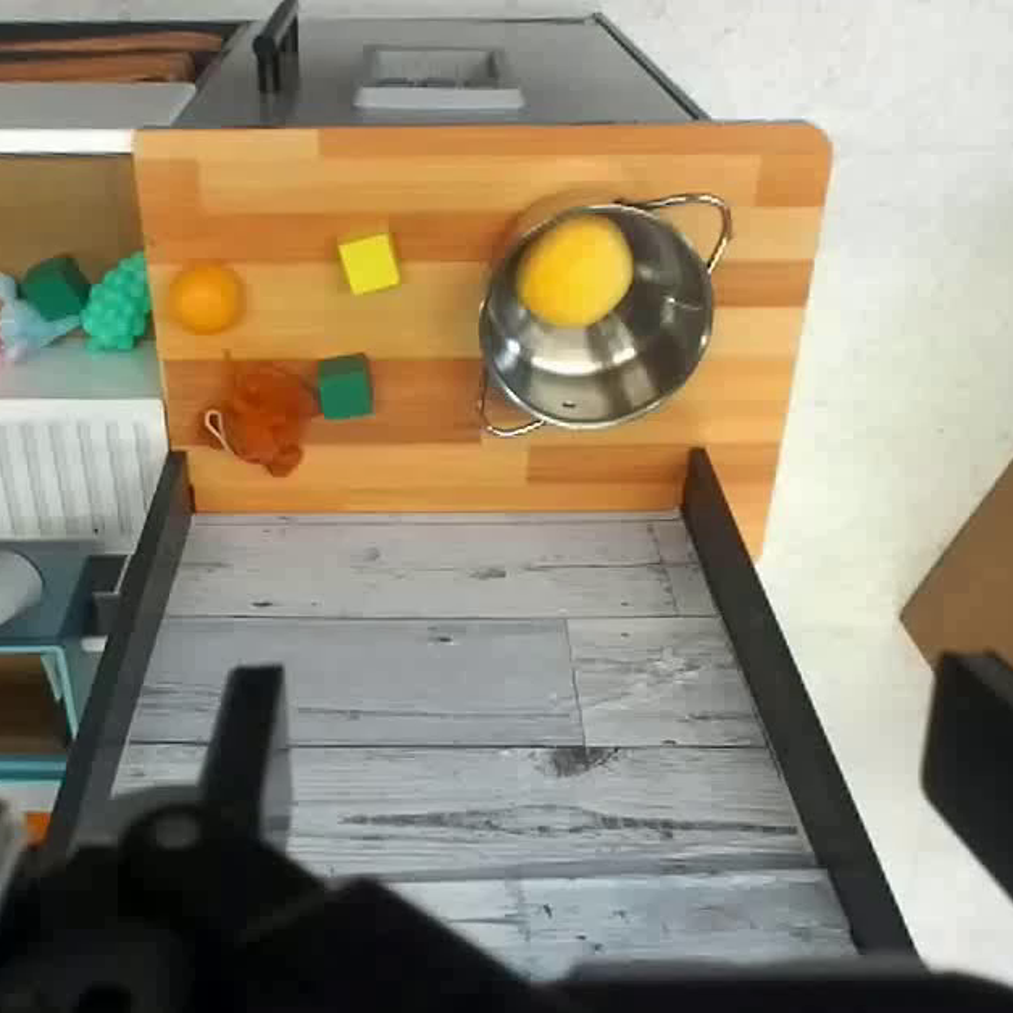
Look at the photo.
Is the breadth of the silver pot seen at (671, 349) smaller than 27 cm?
Yes
What distance is the brown toy seen at (266, 415) from the camera at? Use a full sentence.
The camera is 71.9 cm from the brown toy seen at (266, 415).
Across, is the yellow plush toy seen at (576, 270) bigger than 4 cm?
Yes
Estimate the distance from the camera to the wood-look panel seen at (428, 679). Tell me briefly.
The depth is 62.8 cm.
What's the depth of the yellow plush toy seen at (576, 270) in this frame? Tell me briefly.
Maybe 66.5 cm.
